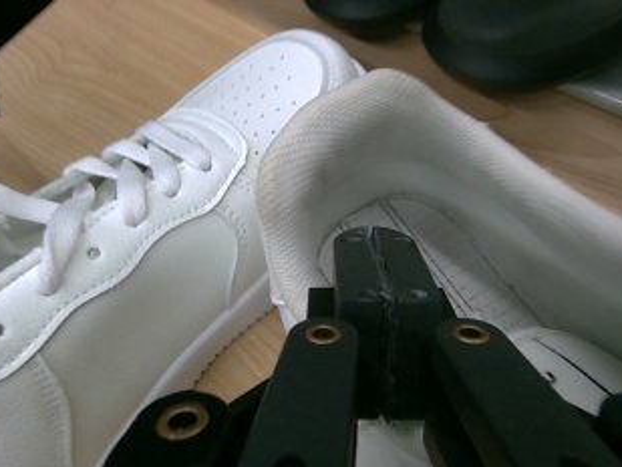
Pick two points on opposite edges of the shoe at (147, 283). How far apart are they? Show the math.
True size ≈ 8.9 cm
Edge pixels: (51, 184), (214, 353)
Size in pixels = √((214 − 51)² + (353 − 184)²) = 235 px
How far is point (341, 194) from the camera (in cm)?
12.6
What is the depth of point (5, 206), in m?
0.141
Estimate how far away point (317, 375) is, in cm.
6.3
